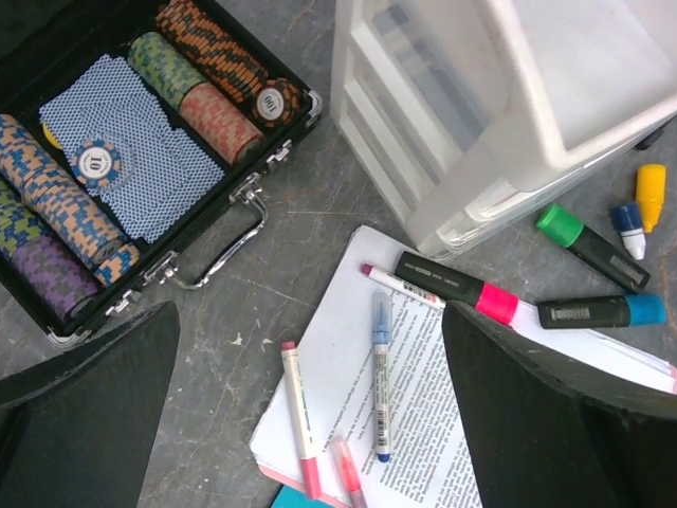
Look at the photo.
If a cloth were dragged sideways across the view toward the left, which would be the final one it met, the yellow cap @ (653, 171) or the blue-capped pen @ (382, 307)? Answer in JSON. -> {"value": "the blue-capped pen"}
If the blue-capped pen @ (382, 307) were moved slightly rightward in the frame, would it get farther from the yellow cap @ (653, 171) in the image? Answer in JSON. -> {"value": "no"}
